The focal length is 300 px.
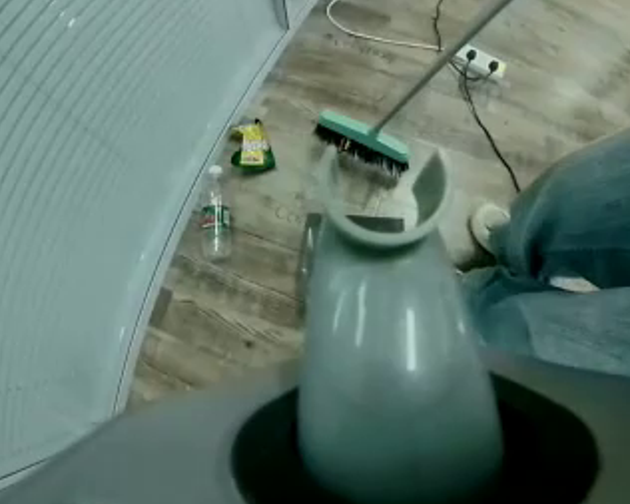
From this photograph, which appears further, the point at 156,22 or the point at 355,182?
the point at 355,182

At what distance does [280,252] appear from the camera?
74.7 cm

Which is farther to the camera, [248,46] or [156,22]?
[248,46]

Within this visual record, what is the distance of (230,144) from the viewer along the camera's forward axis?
2.608ft

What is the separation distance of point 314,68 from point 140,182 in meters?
0.587

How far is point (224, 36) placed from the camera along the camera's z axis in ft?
2.021

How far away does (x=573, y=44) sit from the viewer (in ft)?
2.476

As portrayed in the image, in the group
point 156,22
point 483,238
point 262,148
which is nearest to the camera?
point 156,22

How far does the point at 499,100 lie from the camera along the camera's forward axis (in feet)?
2.455

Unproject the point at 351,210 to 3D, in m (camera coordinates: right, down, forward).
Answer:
(0.090, -0.104, 0.743)

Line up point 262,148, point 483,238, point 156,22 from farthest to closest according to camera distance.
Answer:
point 262,148 → point 483,238 → point 156,22

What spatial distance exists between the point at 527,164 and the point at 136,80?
3.240 feet

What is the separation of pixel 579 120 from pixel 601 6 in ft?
3.275

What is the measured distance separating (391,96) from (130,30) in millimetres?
673

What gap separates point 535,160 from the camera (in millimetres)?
711

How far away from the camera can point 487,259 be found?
2.273 ft

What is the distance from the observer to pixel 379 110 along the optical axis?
777mm

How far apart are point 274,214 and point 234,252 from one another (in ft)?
0.442

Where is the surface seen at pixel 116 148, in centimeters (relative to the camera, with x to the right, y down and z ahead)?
(-37.1, -17.2, 50.4)

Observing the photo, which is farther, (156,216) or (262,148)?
(262,148)

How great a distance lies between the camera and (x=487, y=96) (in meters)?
0.754

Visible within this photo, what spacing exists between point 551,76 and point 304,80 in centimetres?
89.7

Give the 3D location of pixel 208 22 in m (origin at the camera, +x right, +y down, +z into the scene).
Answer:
(-0.260, -0.481, 0.545)
